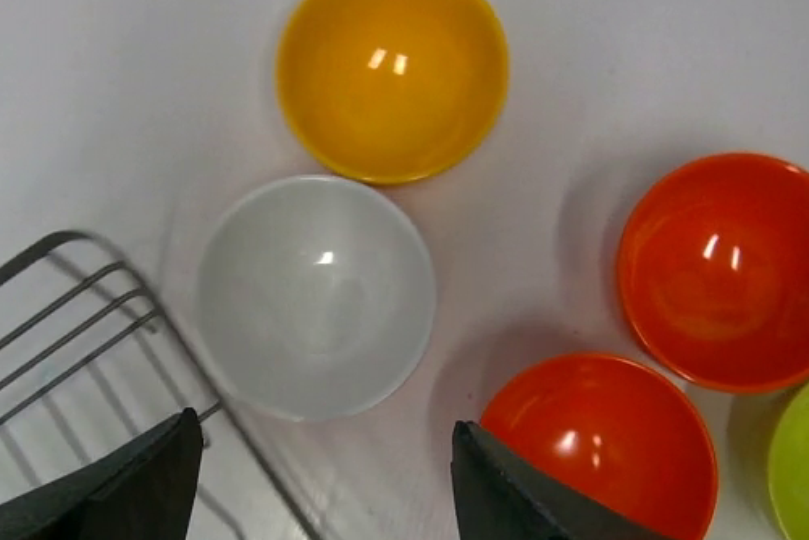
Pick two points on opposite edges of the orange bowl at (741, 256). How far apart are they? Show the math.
True size ≈ 11.0 cm
Opposite edges: (741, 154), (741, 392)
Size in the image = 392 − 154 = 238 px
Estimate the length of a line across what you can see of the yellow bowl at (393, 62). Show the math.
True size ≈ 11.0 cm
Opposite edges: (276, 75), (507, 75)
Size in the image = 507 − 276 = 231 px
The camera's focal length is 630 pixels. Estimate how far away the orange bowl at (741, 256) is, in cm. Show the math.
Distance from the camera = focal length × true size / size in the image = 630 × 11.0 / 238 = 29.1 cm
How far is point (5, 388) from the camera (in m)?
0.351
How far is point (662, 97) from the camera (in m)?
0.346
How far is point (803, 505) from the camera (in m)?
0.303
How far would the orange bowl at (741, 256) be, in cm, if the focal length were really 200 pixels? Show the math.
Distance from the camera = focal length × true size / size in the image = 200 × 11.0 / 238 = 9.2 cm
